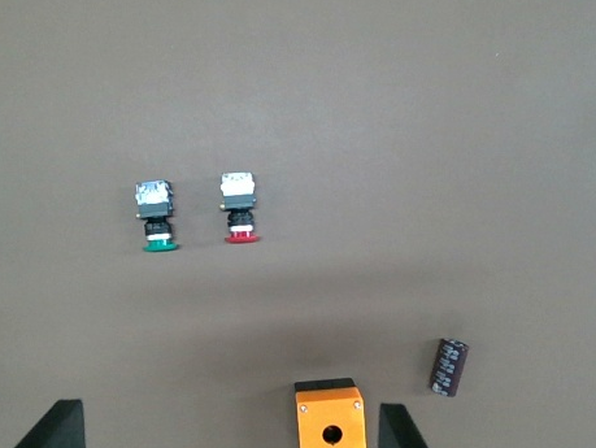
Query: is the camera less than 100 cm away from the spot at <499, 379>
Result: Yes
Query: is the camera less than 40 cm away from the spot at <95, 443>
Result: No
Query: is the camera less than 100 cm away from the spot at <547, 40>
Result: Yes
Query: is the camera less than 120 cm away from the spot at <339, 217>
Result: Yes
